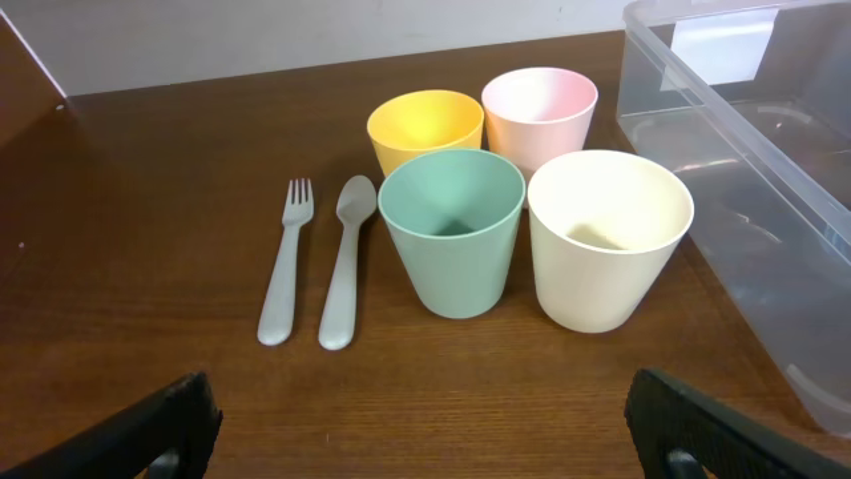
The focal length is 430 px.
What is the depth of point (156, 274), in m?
0.336
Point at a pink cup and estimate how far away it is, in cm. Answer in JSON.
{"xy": [539, 100], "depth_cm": 32.1}
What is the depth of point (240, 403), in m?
0.250
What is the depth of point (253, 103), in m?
0.531
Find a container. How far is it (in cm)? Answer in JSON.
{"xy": [725, 65], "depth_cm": 36.8}
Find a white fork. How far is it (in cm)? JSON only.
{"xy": [275, 317], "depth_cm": 28.5}
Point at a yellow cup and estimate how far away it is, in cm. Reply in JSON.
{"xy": [430, 120], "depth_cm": 31.9}
